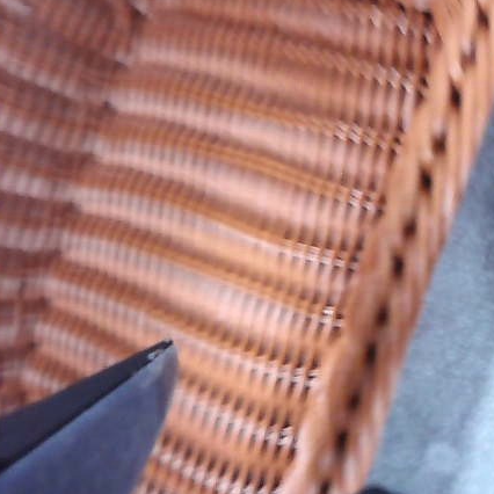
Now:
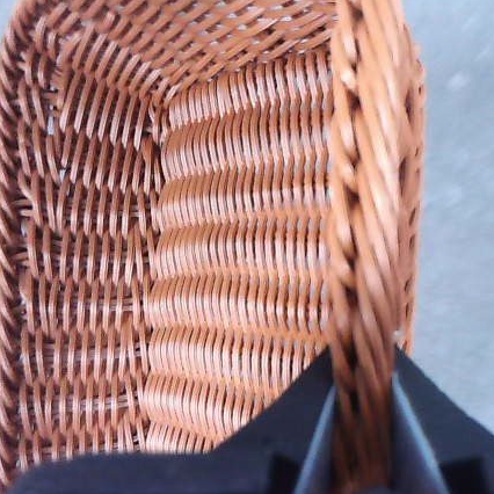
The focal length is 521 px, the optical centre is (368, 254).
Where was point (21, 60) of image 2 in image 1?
out of view
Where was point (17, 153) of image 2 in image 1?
out of view
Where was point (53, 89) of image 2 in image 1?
out of view
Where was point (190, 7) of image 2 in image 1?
out of view
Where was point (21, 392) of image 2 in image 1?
out of view
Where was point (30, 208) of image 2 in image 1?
out of view
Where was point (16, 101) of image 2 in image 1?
out of view
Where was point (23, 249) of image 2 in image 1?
out of view
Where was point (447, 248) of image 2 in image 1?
out of view
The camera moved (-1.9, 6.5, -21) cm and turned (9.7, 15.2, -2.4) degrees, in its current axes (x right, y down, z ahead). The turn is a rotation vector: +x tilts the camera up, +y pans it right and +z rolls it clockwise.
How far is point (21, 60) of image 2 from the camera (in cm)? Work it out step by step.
Match in image 1: out of view, so can't triangulate
Depth by eye ≈ 22.5 cm
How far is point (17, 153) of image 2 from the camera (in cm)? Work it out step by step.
Match in image 1: out of view, so can't triangulate
Depth by eye ≈ 22.6 cm
